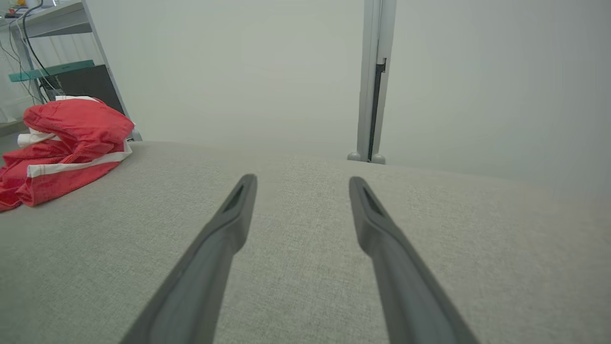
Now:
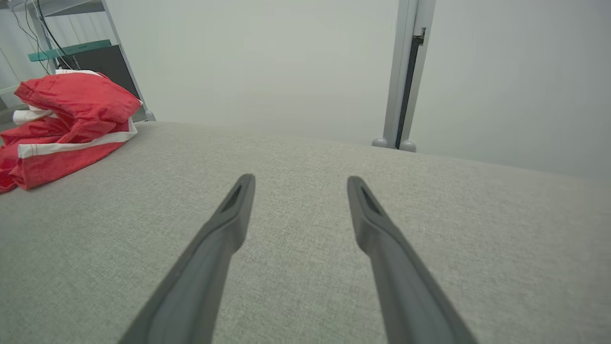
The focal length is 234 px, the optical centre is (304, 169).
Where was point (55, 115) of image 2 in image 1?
[58, 138]
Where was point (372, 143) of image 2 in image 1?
[347, 157]
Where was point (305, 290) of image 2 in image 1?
[284, 270]
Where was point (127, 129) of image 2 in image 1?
[122, 149]
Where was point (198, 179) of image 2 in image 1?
[193, 192]
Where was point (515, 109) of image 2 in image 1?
[465, 125]
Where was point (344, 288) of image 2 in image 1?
[314, 267]
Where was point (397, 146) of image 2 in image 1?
[369, 159]
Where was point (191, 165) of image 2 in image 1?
[186, 180]
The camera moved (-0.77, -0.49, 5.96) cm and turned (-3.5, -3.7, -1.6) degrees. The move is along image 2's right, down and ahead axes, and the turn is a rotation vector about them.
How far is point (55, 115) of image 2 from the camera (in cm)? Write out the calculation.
Same point in image 1: (58, 138)
Lens distortion: too large to triangulate
Estimated depth ≈ 35.9 cm
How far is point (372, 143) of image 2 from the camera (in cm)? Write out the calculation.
Same point in image 1: (347, 157)
Lens distortion: small
Without the rotation = (347, 157) rotated by (3.5, 3.7, 1.6) degrees = (364, 144)
Shift in x = 364 - 372 = -8 px, too small to triangulate
Estimated depth ≈ 65.3 cm
